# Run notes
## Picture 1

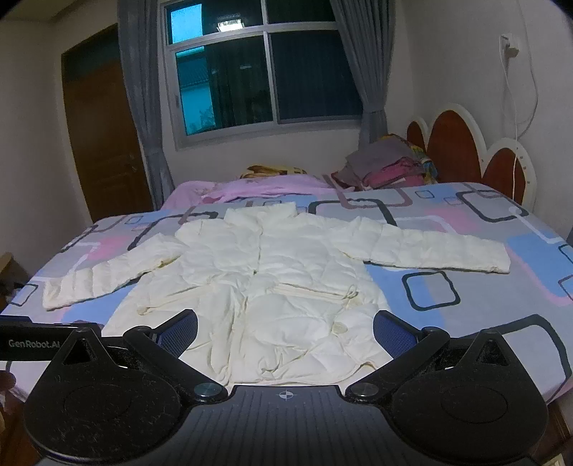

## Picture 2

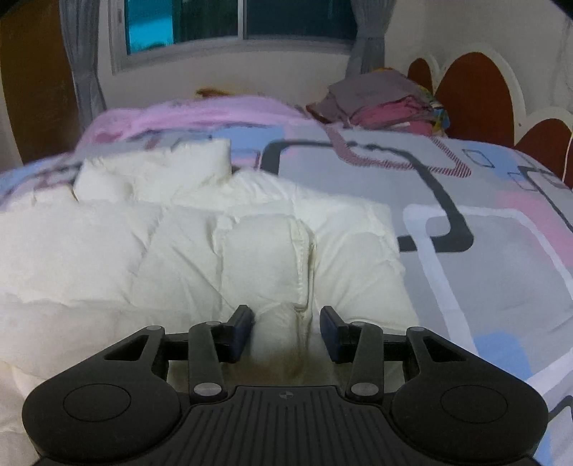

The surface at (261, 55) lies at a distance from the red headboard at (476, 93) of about 4.1 feet.
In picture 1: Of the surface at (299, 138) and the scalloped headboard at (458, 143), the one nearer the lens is the scalloped headboard at (458, 143).
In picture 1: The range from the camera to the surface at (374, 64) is 5.6 feet.
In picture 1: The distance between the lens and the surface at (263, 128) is 6.8 feet.
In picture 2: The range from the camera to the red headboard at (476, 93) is 2.9 feet.
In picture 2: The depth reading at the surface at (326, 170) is 1.1 feet.
